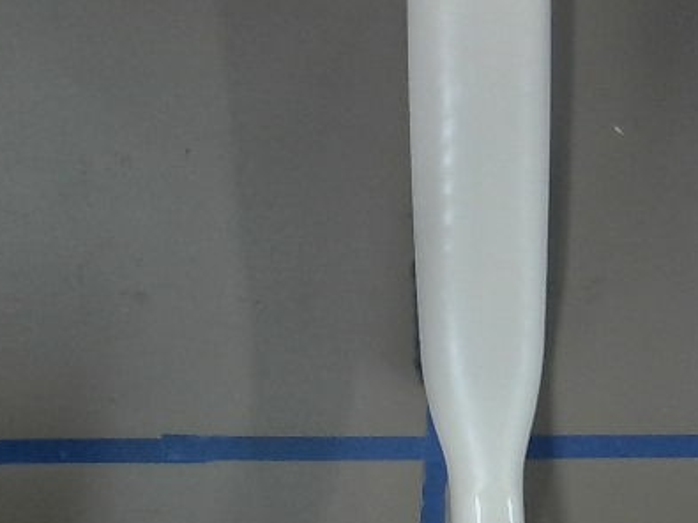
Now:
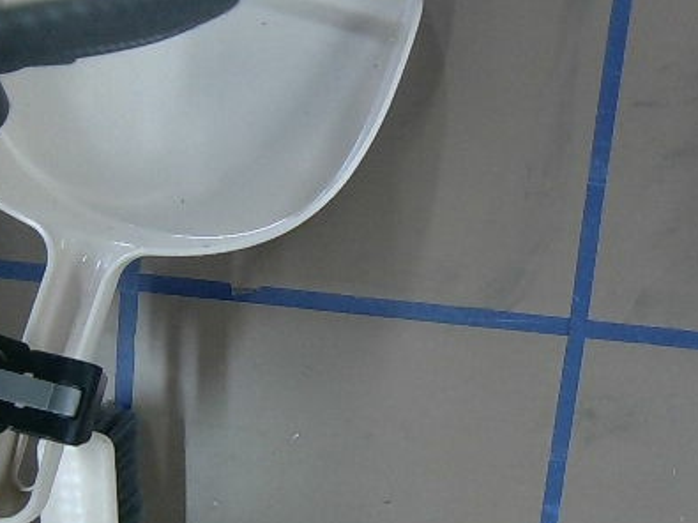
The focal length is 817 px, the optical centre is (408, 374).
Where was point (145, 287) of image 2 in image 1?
out of view
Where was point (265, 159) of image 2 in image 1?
out of view
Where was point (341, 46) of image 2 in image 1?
out of view
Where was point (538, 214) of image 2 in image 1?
out of view
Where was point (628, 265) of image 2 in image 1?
out of view
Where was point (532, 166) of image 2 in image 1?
out of view
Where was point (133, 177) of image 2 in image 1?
out of view
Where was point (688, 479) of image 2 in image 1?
out of view
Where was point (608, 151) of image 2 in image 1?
out of view
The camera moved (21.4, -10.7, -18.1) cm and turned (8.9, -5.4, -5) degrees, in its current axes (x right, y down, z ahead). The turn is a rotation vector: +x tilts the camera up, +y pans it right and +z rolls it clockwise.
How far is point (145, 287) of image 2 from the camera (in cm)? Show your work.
In image 1: out of view, so can't triangulate
Depth by eye ≈ 44.3 cm
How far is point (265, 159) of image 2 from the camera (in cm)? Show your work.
In image 1: out of view, so can't triangulate
Depth by eye ≈ 43.0 cm
